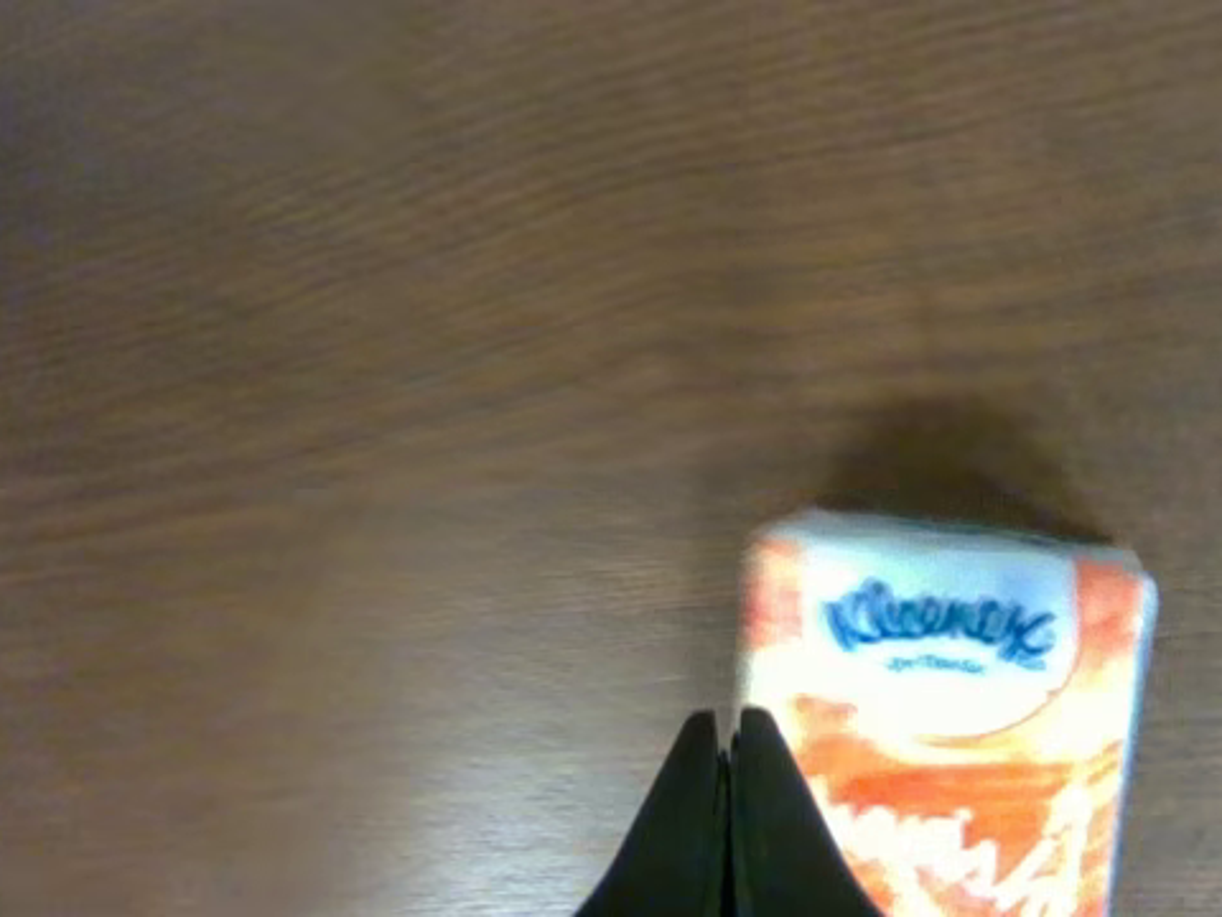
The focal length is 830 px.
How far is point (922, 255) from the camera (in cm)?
13.3
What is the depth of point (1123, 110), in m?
0.123
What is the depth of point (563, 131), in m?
0.147
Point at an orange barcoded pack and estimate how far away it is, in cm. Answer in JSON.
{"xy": [948, 638], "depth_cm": 11.0}
